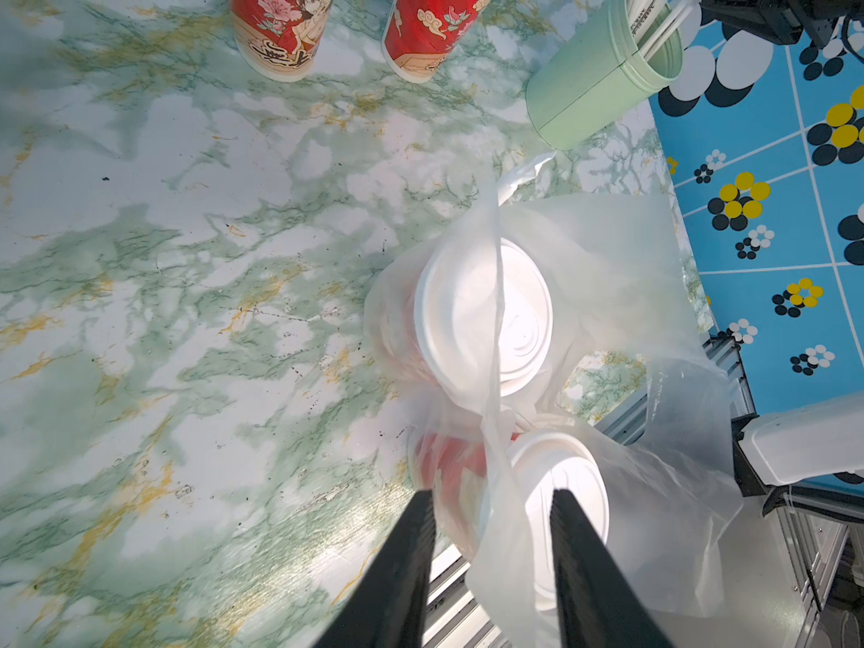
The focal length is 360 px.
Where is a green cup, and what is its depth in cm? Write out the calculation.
Position in the image: (596, 79)
Edge pixels: (566, 43), (632, 107)
Apparent size = sqrt((632 - 566)**2 + (107 - 43)**2) = 92 px
Real size ~ 10.4 cm
Depth = focal length * real size / apparent size = 360 * 10.4 / 92 = 40.7 cm
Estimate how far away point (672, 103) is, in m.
0.671
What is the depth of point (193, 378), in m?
0.265
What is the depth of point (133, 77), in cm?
26.5
